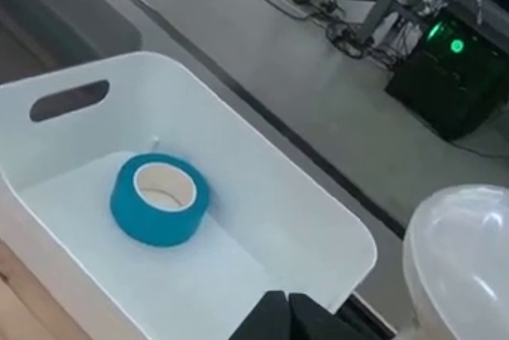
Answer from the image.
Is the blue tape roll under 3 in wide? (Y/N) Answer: Y.
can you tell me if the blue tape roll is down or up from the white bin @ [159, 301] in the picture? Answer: up
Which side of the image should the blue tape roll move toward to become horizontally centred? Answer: right
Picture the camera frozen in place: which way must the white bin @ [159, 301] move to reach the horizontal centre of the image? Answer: right
